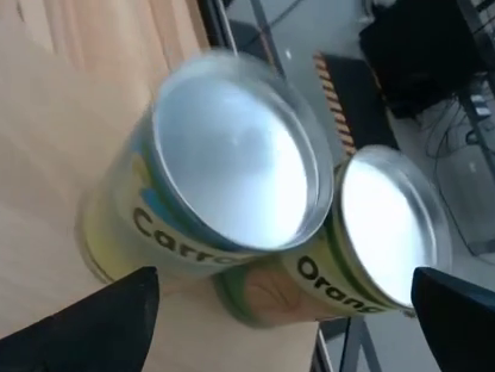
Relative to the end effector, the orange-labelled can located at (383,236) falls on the right.
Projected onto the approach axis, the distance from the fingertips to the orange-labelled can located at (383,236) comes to 4 centimeters.
